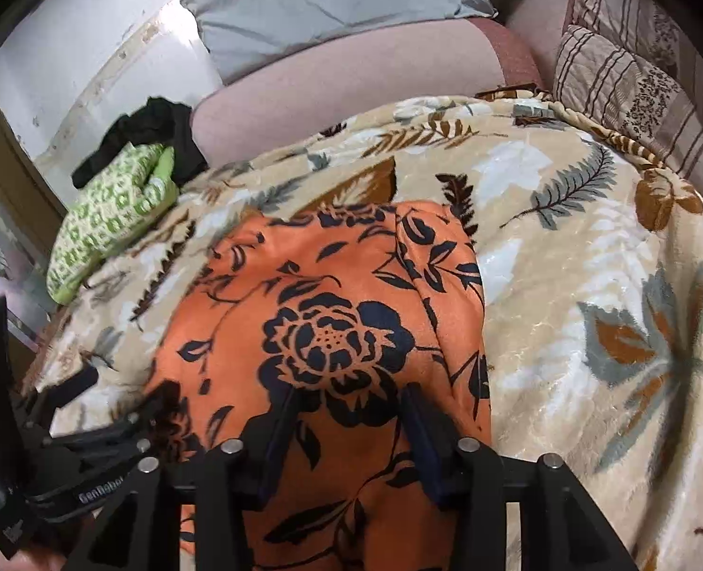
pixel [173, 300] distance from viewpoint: 31.9 cm
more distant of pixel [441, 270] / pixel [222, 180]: Pixel [222, 180]
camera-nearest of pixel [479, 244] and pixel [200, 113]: Pixel [479, 244]
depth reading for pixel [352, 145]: 41.3 cm
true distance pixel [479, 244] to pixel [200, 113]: 63.6 cm
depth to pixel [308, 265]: 18.8 cm
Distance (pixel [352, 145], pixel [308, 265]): 30.5 cm
